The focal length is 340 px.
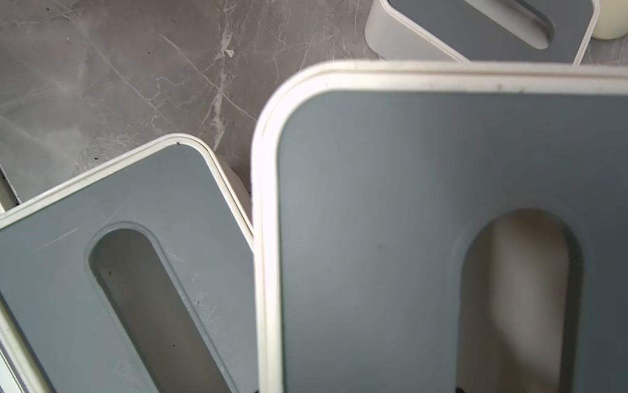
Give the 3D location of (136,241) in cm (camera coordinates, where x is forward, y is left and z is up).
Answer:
(19.0, 8.9, -2.2)

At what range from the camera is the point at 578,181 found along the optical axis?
72 mm

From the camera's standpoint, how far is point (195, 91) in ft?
1.049

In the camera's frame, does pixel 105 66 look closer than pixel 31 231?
No

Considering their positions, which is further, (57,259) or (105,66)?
(105,66)

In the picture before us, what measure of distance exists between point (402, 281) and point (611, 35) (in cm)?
42.1

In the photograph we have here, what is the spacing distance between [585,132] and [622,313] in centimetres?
4.3

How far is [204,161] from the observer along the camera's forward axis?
0.195 meters

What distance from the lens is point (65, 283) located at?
7.38 inches

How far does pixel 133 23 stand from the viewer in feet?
1.057

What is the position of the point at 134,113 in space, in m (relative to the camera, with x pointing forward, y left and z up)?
(0.316, 0.147, 0.064)

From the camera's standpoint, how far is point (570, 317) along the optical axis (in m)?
0.077

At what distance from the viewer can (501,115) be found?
0.238ft

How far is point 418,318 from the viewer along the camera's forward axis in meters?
0.077

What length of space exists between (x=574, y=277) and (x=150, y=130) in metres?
0.318

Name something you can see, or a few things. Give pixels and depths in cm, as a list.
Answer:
- grey-lidded tissue box (410, 232): 7.6 cm

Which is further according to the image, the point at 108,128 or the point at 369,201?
the point at 108,128
